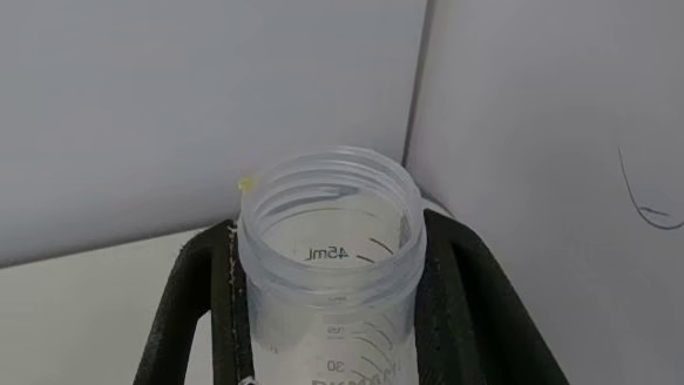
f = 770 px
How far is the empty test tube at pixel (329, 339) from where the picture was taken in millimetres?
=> 145
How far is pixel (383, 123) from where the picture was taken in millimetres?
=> 337
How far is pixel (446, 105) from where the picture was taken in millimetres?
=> 313
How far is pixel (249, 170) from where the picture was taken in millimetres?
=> 329
